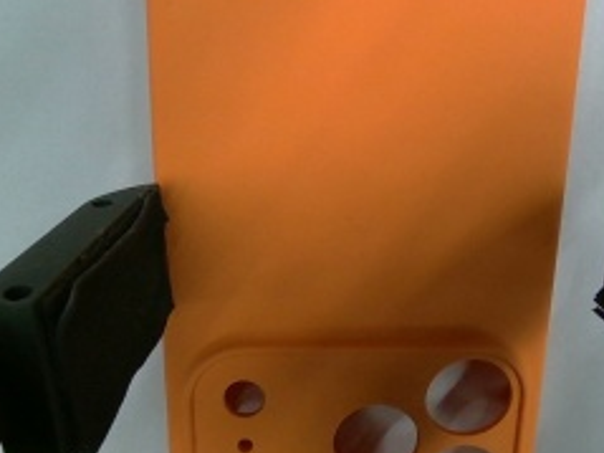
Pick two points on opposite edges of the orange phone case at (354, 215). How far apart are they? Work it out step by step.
Actual size ≈ 6.6 cm
Opposite edges: (170, 215), (559, 215)
Apparent size = 559 − 170 = 389 px
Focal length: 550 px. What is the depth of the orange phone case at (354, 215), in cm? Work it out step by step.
Depth = focal length × actual size / apparent size = 550 × 6.6 / 389 = 9.3 cm
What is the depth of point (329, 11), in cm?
8.5
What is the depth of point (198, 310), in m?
0.095
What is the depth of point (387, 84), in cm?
8.8
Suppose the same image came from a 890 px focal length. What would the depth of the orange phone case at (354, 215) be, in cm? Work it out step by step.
Depth = focal length × actual size / apparent size = 890 × 6.6 / 389 = 15.1 cm
